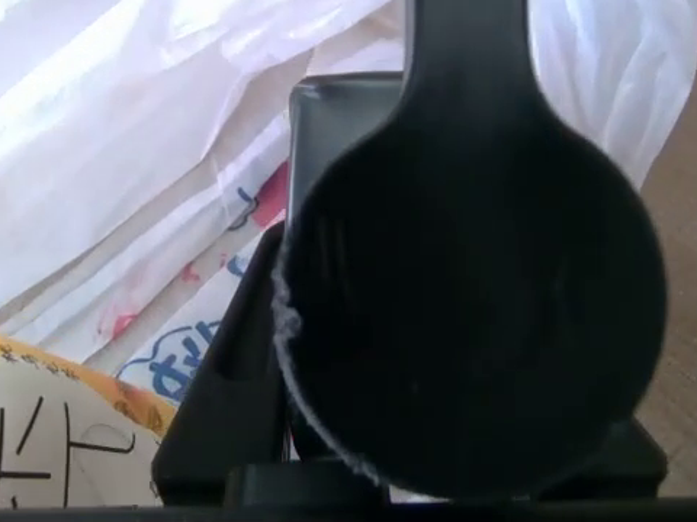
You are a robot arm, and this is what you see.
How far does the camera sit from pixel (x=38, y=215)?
7.1 in
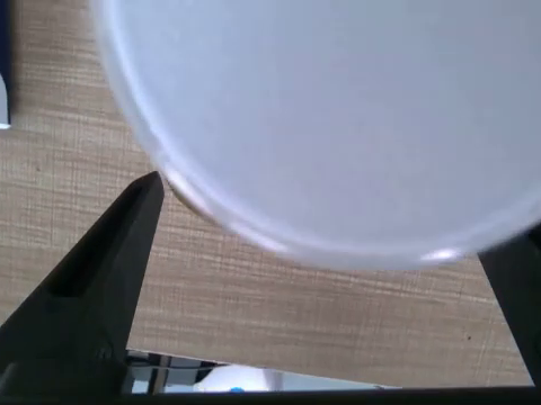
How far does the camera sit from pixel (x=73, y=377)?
2.4 in
